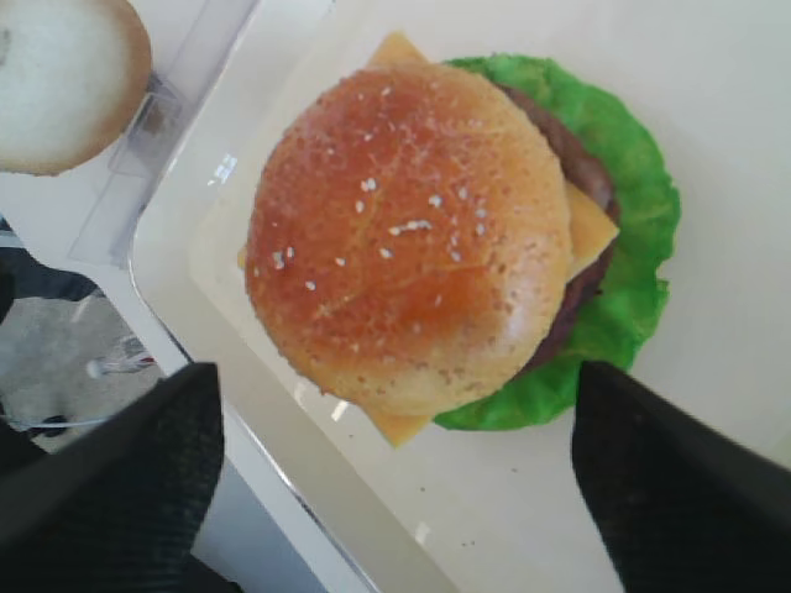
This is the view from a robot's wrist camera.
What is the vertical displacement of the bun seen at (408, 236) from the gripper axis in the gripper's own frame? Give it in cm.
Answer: up: 3.1 centimetres
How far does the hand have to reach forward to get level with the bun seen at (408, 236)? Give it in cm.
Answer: 1.2 centimetres
